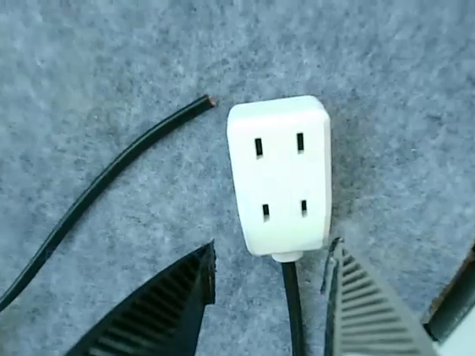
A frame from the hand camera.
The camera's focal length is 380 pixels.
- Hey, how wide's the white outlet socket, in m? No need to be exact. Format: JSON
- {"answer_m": 0.03}
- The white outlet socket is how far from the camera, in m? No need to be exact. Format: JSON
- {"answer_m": 0.11}
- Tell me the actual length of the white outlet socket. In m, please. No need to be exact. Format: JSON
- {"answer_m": 0.05}
